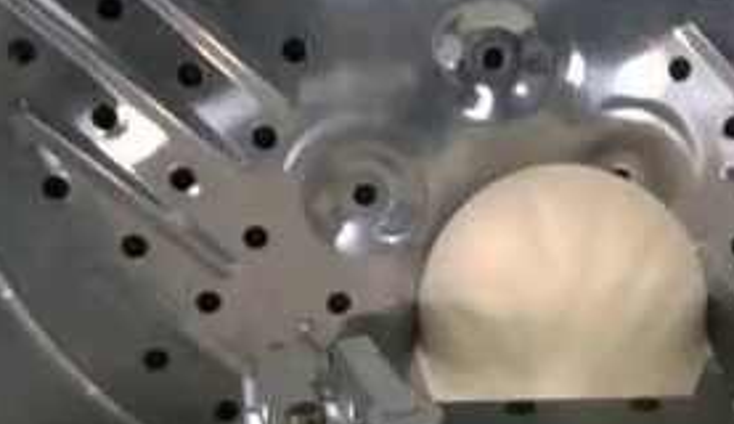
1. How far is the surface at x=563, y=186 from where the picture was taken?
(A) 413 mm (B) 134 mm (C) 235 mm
C
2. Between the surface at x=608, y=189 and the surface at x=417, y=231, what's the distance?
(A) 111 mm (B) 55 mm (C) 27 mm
B
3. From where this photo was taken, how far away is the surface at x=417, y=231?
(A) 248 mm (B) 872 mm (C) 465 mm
A
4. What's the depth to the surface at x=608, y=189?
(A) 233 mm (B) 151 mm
A
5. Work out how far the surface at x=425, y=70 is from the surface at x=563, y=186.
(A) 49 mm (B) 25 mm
A
